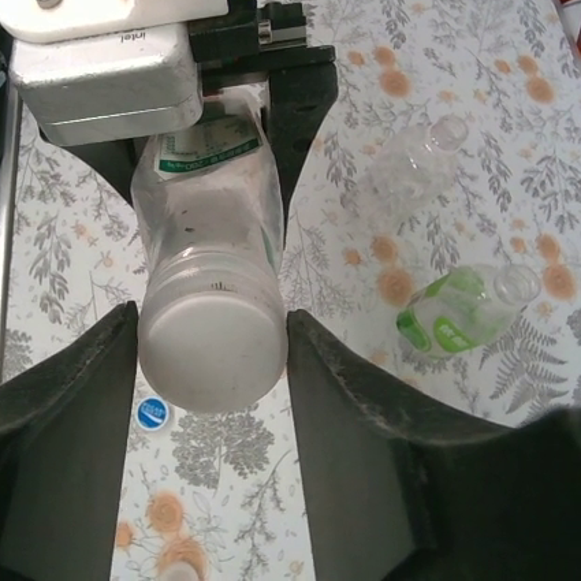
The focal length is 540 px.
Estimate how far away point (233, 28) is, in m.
0.120
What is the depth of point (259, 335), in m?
0.136
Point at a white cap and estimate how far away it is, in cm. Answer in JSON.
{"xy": [212, 353], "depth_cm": 13.7}
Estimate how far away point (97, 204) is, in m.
0.532
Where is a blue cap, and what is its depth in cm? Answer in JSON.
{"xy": [153, 412], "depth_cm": 45.6}
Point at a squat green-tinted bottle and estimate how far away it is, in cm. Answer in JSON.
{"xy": [454, 312], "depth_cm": 43.1}
